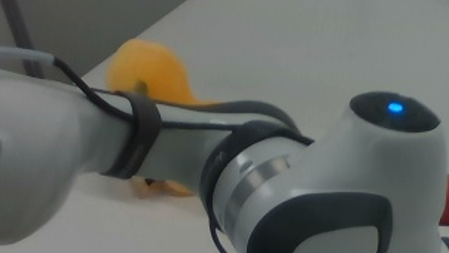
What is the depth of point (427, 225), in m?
0.69
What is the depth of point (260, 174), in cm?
65.4
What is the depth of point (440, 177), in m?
0.68
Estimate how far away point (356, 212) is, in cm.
64.4
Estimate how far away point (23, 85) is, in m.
0.54
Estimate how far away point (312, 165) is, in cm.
64.6
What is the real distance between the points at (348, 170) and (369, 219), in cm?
3.8
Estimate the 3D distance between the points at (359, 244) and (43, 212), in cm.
22.5
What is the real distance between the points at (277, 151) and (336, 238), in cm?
8.3
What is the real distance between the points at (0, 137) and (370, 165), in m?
0.26
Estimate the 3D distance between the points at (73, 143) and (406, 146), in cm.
23.3
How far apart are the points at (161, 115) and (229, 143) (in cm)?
5.6
